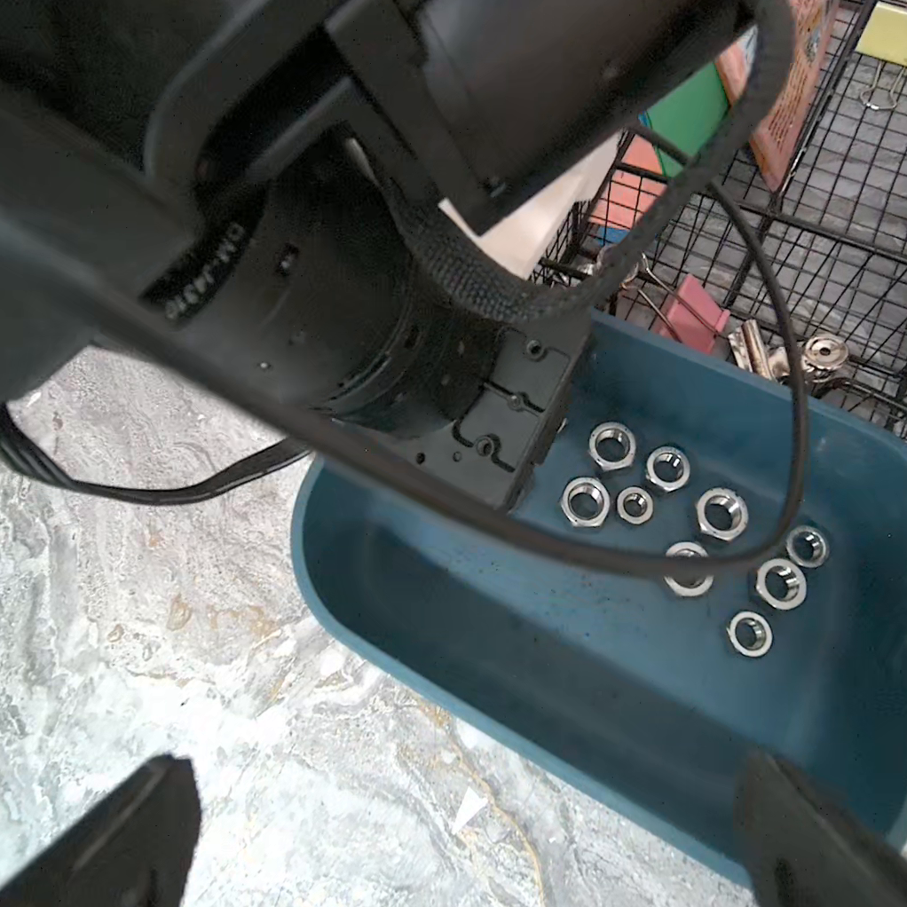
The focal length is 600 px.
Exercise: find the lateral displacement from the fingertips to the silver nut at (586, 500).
About 2.2 in to the right, I think.

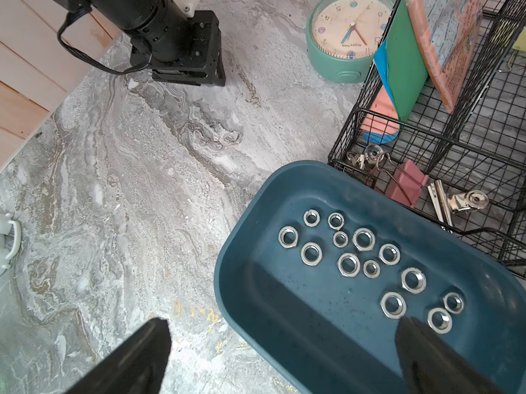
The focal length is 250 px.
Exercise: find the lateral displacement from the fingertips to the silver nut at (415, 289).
About 5.1 in to the right, I think.

